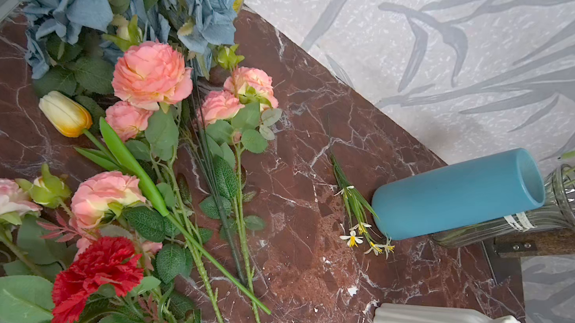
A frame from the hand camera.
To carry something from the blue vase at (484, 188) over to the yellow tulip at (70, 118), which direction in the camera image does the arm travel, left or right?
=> Left
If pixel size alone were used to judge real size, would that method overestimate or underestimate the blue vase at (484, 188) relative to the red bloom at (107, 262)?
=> Underestimate
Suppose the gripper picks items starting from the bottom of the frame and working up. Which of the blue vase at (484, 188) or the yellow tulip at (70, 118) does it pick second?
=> The yellow tulip
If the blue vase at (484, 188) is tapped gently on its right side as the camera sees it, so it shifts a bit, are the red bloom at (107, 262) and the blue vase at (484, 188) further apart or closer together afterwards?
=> Closer together
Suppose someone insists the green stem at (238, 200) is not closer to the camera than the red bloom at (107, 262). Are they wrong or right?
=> Right
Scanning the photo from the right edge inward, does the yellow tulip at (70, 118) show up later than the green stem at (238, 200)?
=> Yes
